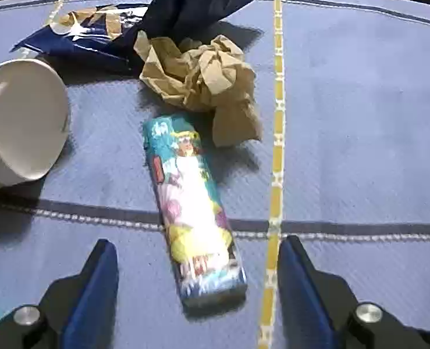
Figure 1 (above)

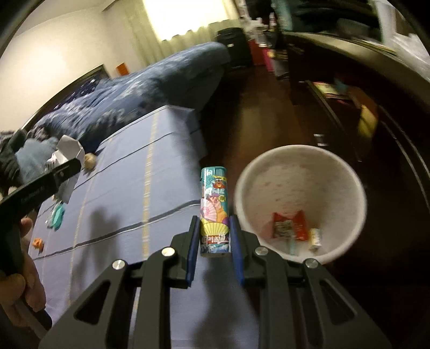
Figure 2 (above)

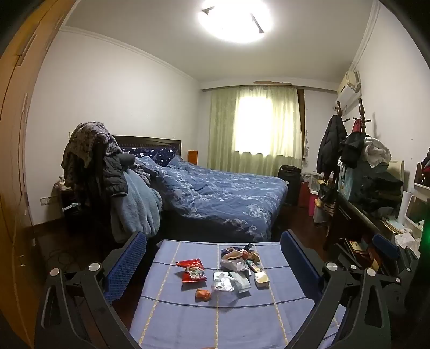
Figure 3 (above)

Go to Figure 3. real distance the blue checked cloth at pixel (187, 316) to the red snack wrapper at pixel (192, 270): 157 millimetres
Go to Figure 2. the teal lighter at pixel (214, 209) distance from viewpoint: 126 millimetres
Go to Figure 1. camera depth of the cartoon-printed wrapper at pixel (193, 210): 128 millimetres
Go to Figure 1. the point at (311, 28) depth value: 203 millimetres
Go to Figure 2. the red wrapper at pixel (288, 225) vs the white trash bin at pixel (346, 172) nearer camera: the white trash bin
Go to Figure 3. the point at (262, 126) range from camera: 3172 millimetres
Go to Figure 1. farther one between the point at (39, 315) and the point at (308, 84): the point at (308, 84)
